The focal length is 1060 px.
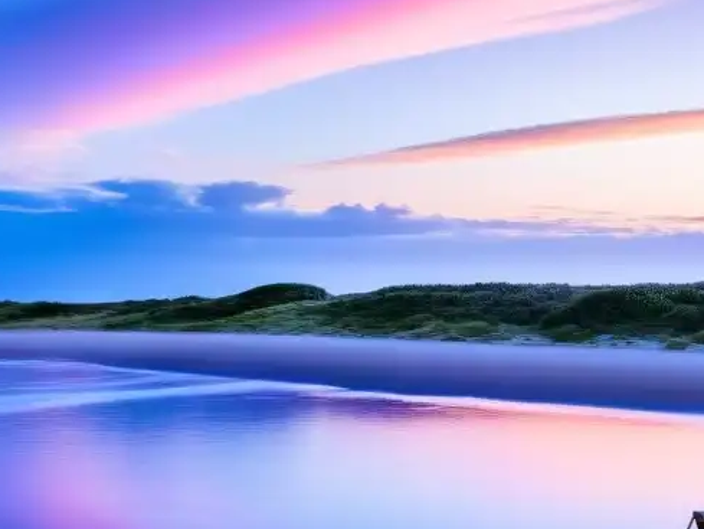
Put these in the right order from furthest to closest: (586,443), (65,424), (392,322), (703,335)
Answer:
(392,322) > (703,335) > (65,424) > (586,443)

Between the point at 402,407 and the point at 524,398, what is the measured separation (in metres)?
4.52

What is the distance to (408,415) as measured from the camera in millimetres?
30043

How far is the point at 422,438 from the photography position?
84.0 ft

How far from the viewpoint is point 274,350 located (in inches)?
2308

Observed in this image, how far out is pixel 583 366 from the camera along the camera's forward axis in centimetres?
4545

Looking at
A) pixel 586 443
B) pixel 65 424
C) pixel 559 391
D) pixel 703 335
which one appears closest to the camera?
pixel 586 443

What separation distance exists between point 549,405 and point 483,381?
7.91 m

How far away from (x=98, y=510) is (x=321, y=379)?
23.1 meters

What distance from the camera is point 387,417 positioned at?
29.8 meters

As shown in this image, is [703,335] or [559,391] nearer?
[559,391]

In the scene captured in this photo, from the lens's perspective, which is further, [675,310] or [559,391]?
[675,310]

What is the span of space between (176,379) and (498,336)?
2908 cm

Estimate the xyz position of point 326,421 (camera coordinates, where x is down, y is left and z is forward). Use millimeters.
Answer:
(4292, 686, 28904)

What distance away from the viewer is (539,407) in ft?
104

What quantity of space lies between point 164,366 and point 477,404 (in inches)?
801

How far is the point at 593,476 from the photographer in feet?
67.0

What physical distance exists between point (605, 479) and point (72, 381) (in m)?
27.0

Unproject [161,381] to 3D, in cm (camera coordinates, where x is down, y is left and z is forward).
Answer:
(454, 728, 4158)

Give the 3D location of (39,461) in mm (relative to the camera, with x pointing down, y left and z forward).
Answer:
(4198, 6571, 22938)

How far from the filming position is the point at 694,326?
202 feet

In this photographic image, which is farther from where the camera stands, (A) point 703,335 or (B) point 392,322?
(B) point 392,322

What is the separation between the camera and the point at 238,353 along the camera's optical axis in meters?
56.9
